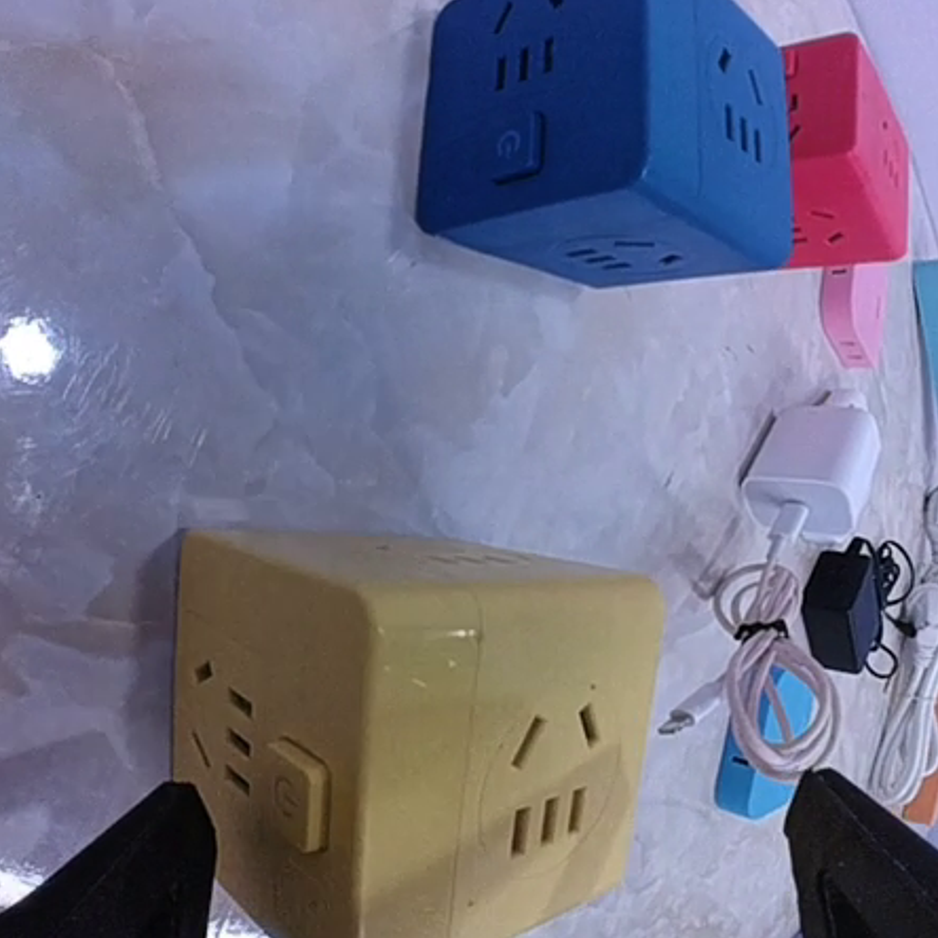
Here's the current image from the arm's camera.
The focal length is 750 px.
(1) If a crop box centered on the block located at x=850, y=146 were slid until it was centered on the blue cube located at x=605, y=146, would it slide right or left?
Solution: Left.
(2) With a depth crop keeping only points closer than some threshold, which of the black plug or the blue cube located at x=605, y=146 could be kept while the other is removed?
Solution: The blue cube.
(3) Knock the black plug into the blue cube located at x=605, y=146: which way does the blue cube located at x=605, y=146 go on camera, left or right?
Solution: Left.
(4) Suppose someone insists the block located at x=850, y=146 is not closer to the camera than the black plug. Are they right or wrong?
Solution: Wrong.
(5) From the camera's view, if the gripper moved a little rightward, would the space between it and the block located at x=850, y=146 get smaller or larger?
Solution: Smaller.
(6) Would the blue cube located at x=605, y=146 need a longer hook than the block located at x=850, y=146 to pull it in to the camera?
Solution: No.
